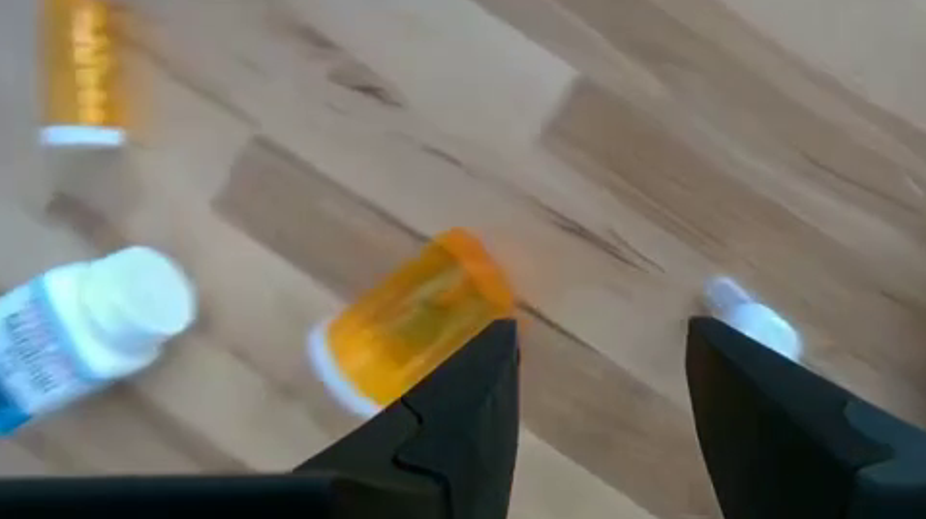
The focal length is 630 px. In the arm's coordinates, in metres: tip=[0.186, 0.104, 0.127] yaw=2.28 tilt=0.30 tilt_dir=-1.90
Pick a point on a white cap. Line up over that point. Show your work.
White cap: pixel (138, 295)
Going straight down, the gripper lands at: (635, 247)
Gap right in the image ≈ -0.189 m
Gap up in the image ≈ -0.018 m
Image right, in the arm's axes = (cos(yaw), sin(yaw)) = (cos(2.28), sin(2.28)) = (-0.651, 0.759)
Image up, in the arm's axes = (-sin(yaw), cos(yaw)) = (-0.759, -0.651)
Move = gap right × image right + gap up × image up = -0.189 × (-0.651, 0.759) + (-0.018) × (-0.759, -0.651) = (0.137, -0.132) m
Goal = tip + move = (0.186, 0.104) + (0.137, -0.132) = (0.323, -0.028) m
Distance to move = √(0.137² + (-0.132)²) = 0.190 m
Lined up to begin with (within 0.02 m)? 0.190 ≥ 0.02, so no
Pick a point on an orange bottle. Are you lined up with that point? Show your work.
Orange bottle: pixel (405, 328)
Going straight down, the gripper lands at: (635, 247)
Gap right in the image ≈ -0.082 m
Gap up in the image ≈ -0.028 m
Image right, in the arm's axes = (cos(yaw), sin(yaw)) = (cos(2.28), sin(2.28)) = (-0.651, 0.759)
Image up, in the arm's axes = (-sin(yaw), cos(yaw)) = (-0.759, -0.651)
Move = gap right × image right + gap up × image up = -0.082 × (-0.651, 0.759) + (-0.028) × (-0.759, -0.651) = (0.075, -0.044) m
Goal = tip + move = (0.186, 0.104) + (0.075, -0.044) = (0.261, 0.060) m
Distance to move = √(0.075² + (-0.044)²) = 0.087 m
Lined up (within 0.02 m)? 0.087 ≥ 0.02, so no
